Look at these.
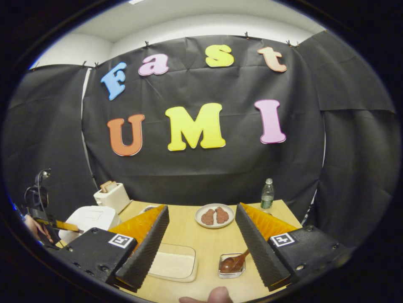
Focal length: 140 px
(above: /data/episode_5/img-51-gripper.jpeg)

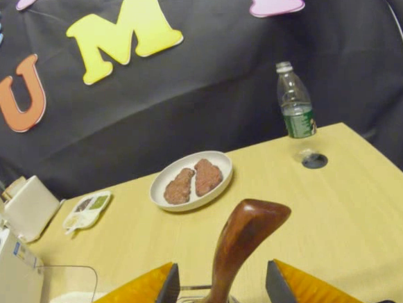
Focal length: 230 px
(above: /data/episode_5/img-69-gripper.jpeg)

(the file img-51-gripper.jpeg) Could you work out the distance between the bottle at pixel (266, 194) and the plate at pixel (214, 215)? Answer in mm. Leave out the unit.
287
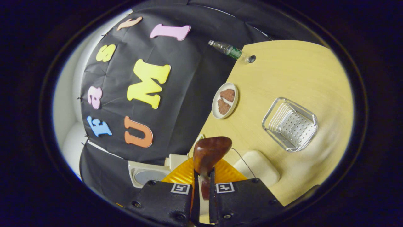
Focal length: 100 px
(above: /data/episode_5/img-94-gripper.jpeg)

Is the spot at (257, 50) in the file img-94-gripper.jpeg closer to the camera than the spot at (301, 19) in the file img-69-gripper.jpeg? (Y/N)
Y
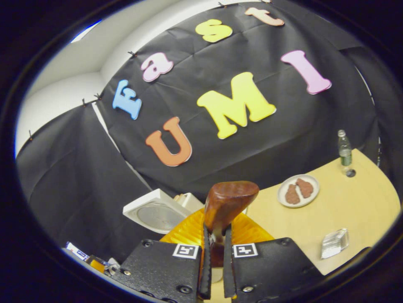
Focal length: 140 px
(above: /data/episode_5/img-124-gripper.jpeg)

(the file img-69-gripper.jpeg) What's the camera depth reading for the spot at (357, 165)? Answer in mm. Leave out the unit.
338
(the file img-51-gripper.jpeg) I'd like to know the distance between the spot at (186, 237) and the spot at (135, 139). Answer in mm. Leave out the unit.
740
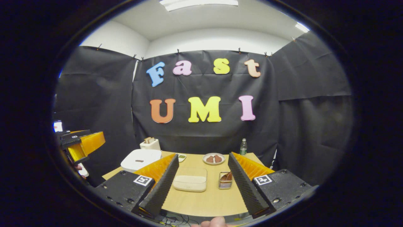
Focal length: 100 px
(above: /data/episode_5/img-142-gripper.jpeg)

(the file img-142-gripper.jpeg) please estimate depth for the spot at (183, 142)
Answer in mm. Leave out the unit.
1084
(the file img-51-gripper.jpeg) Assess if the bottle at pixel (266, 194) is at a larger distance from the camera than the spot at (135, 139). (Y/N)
N
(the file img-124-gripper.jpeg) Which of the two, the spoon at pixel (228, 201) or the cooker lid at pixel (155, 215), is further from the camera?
cooker lid
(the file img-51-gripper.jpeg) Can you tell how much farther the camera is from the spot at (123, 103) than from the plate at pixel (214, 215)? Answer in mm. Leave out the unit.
181
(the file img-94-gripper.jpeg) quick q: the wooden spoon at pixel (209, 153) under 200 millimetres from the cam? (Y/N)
Y
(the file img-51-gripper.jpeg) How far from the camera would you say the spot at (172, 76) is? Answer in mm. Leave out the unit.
773
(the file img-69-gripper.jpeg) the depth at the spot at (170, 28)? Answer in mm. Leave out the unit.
566
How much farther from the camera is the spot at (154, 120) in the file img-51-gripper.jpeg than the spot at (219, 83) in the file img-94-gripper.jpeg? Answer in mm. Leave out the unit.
146
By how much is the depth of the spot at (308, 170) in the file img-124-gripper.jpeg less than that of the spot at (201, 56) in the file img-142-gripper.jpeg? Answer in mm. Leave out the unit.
480
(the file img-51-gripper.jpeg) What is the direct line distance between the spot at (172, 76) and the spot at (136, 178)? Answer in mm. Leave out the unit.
845
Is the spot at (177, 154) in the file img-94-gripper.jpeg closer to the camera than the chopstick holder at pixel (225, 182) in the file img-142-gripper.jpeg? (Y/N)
N
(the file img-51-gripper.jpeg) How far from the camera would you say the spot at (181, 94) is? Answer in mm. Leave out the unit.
791
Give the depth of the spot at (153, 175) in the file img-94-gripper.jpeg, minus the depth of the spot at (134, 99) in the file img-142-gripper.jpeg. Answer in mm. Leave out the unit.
-721
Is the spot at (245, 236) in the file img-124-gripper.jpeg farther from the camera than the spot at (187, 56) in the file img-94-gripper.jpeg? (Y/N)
N
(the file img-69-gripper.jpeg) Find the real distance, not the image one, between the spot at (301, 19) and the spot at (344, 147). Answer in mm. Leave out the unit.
449
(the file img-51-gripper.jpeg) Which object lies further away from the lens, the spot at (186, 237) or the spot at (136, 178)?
spot at (136, 178)
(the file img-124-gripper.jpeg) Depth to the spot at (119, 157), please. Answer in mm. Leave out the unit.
814
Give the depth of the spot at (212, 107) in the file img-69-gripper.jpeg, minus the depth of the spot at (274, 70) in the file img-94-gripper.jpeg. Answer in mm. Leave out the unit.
399
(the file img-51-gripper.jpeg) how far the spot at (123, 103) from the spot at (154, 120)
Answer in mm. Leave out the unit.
311
